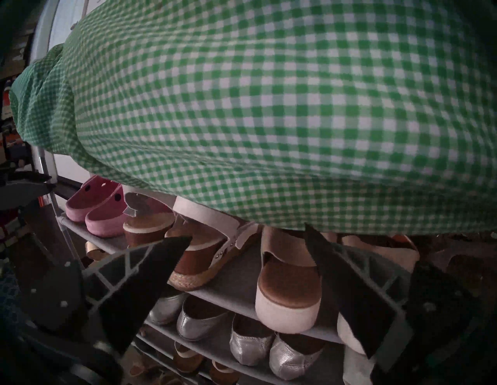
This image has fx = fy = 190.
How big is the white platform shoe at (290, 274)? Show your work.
Actual size ~ 9.5 cm
Edges: (284, 333), (295, 236)
Size in the image = sqrt((295 - 284)**2 + (333 - 236)**2) = 98 px
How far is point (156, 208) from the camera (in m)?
0.271
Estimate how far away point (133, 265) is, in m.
0.075
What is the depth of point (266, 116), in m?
0.065
